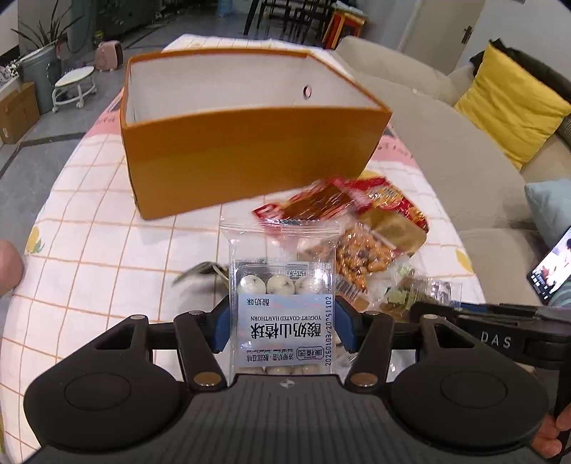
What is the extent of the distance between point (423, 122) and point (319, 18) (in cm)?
293.2

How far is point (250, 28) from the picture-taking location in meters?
2.63

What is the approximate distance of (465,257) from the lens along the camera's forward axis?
0.33 metres

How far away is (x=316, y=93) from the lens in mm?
396

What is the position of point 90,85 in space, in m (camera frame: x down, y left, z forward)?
(-0.892, 1.138, 1.033)

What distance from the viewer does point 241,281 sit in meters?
0.13

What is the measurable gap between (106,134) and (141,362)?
1.307 ft

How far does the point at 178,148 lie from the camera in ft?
0.66

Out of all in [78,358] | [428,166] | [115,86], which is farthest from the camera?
[115,86]

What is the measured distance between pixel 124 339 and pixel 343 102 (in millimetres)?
386

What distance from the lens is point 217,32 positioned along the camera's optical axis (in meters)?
2.32

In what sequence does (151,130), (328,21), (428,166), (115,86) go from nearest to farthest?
(151,130)
(428,166)
(115,86)
(328,21)

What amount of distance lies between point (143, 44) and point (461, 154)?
9.124 ft

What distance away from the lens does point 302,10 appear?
2502 millimetres

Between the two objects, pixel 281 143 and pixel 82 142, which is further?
pixel 82 142

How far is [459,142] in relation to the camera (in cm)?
59.8

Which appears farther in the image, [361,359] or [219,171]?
[219,171]

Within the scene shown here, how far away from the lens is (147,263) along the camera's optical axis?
22.6cm

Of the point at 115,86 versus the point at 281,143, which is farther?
the point at 115,86

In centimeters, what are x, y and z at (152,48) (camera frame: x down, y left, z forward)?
(-171.6, 120.9, 171.7)

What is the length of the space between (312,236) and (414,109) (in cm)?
73.1

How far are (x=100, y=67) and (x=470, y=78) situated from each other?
2.31 meters

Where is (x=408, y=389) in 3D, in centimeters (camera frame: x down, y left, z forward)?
(3.6, -2.9, 5.2)
